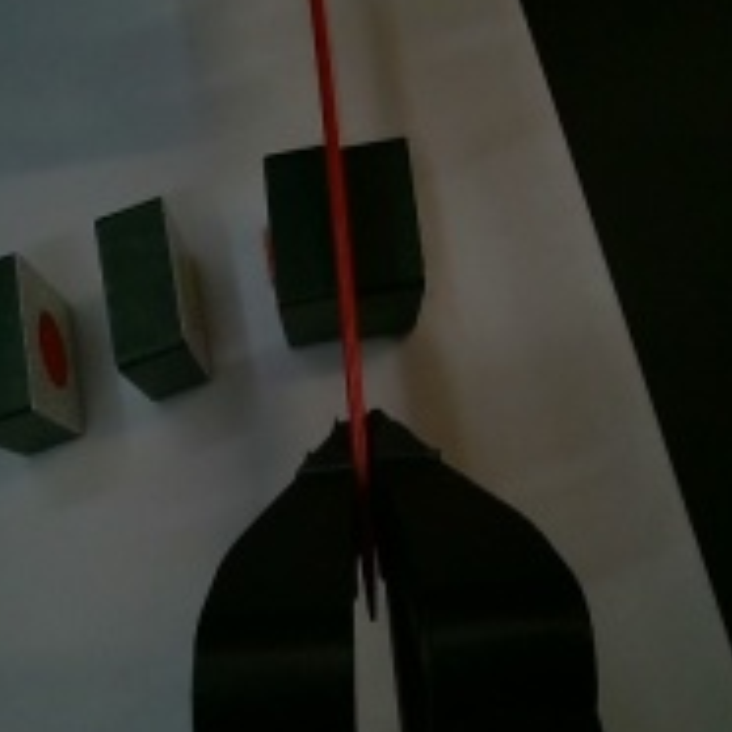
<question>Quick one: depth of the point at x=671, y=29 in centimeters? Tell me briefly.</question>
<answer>That's 24.1 centimeters.</answer>
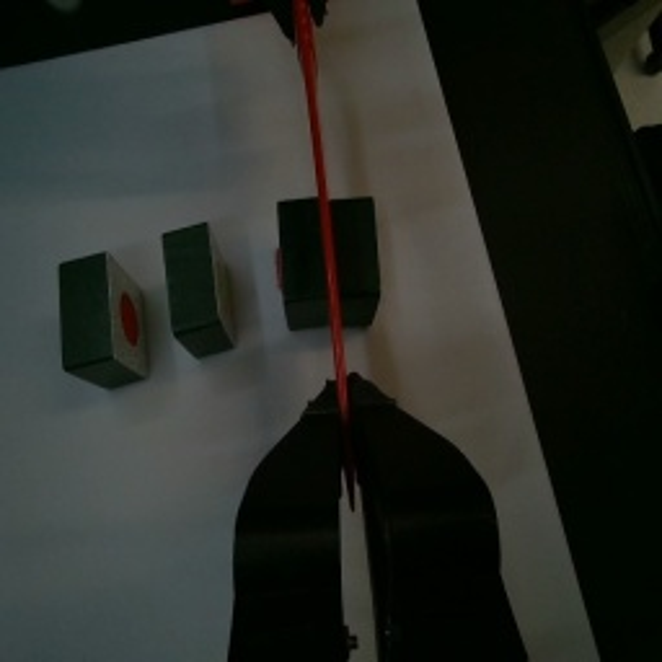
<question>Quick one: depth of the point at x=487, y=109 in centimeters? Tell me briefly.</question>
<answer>That's 24.3 centimeters.</answer>
